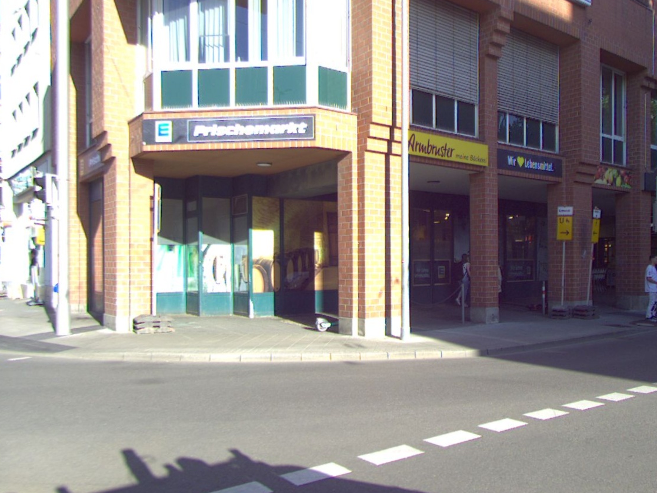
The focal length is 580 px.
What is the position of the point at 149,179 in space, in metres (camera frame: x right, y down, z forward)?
(-3.86, -1.39, 12.79)

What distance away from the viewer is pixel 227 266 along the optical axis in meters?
15.5

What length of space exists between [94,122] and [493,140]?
9267mm

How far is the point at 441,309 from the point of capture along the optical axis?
16.7 metres

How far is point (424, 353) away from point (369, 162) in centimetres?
387

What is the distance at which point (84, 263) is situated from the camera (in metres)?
16.5

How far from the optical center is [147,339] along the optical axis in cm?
1117

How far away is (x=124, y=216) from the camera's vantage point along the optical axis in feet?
41.4

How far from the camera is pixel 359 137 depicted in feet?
38.5

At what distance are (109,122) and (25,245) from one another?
13.9 m

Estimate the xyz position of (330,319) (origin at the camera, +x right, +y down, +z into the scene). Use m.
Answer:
(0.05, 1.70, 14.04)

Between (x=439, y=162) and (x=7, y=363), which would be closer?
(x=7, y=363)

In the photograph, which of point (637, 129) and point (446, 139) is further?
point (637, 129)

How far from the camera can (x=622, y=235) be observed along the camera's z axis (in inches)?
735

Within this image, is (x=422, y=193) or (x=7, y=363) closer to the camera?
(x=7, y=363)

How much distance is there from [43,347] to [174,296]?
4.86 m

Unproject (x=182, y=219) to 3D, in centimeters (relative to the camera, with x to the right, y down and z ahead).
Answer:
(-388, -70, 1571)

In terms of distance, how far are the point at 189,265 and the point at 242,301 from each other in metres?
1.88

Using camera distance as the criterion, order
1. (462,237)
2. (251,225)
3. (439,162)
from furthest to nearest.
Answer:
(462,237) > (251,225) > (439,162)

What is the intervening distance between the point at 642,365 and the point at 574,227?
7.44 meters

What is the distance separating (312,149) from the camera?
11787 mm

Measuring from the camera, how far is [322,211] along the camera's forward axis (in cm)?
1610

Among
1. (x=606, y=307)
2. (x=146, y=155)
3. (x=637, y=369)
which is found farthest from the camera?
(x=606, y=307)
